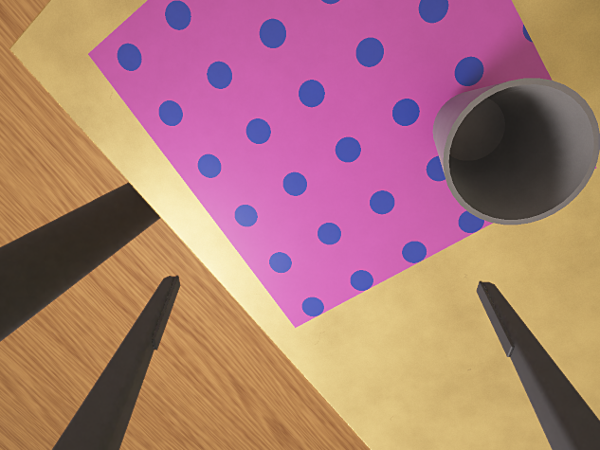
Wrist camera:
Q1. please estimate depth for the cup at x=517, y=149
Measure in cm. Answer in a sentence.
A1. Seen from the camera, the cup at x=517, y=149 lies at a depth of 29.9 centimeters.

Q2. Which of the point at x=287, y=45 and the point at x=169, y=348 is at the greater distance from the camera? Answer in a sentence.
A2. Seen from the camera, of the point at x=287, y=45 and the point at x=169, y=348 the further one is the point at x=169, y=348.

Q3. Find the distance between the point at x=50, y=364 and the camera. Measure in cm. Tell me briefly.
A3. The scene depth at the point at x=50, y=364 is 136.5 centimeters.

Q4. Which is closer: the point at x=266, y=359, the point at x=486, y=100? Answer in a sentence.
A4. Between the point at x=266, y=359 and the point at x=486, y=100, the lens is nearest to the point at x=486, y=100.

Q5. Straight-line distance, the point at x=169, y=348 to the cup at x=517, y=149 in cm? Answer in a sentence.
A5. The Euclidean distance from the point at x=169, y=348 to the cup at x=517, y=149 measures 119.6 centimeters.

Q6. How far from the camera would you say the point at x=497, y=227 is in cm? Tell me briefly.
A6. The point at x=497, y=227 sits 35.2 centimeters from the camera.

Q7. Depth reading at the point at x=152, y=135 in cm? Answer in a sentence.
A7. Along the camera's viewing axis, the point at x=152, y=135 is 36.0 centimeters out.

